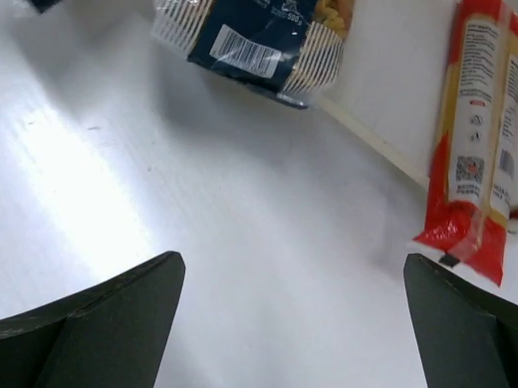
Q: Grasp planning: width of the long orange spaghetti packet? [cm]
A: The breadth of the long orange spaghetti packet is about 7.0 cm.
Q: If you measured from the camera, would the long orange spaghetti packet or the dark blue label at [260, 19] be closer?
A: Of the long orange spaghetti packet and the dark blue label at [260, 19], the one in front from the camera's view is the dark blue label.
Q: Please give distance of the dark blue label at [260, 19] from the long orange spaghetti packet at [474, 149]. [cm]
A: In the real scene, the dark blue label at [260, 19] and the long orange spaghetti packet at [474, 149] are separated by 19.6 cm, point to point.
